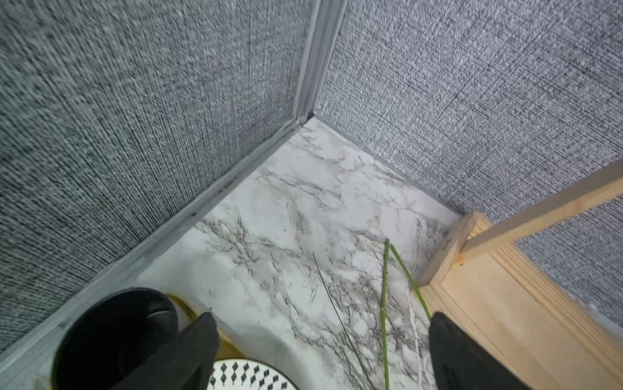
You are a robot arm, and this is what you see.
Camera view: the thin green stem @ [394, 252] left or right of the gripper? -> right
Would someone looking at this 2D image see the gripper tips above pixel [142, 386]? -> yes
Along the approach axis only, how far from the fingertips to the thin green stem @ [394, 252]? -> 10.2 inches
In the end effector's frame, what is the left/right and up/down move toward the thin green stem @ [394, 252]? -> right by 5.6 inches and down by 7.1 inches
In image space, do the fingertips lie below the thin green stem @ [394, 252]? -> yes
